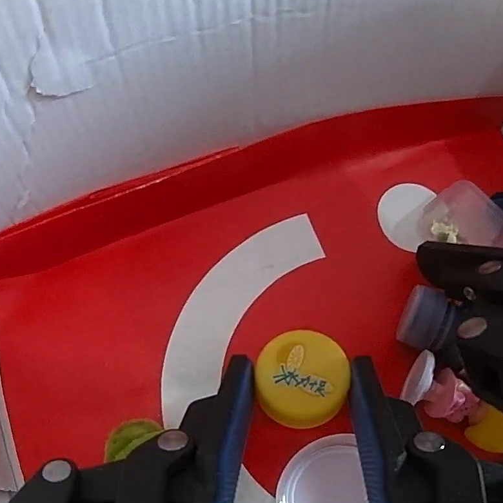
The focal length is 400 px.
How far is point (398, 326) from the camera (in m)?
0.135
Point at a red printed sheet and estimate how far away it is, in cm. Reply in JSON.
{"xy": [93, 309], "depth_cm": 13.2}
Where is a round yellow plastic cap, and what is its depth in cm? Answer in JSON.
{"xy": [300, 387], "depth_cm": 11.6}
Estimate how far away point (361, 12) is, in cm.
11.1
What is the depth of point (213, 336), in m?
0.132
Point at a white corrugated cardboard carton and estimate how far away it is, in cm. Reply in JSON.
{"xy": [235, 14], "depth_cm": 9.9}
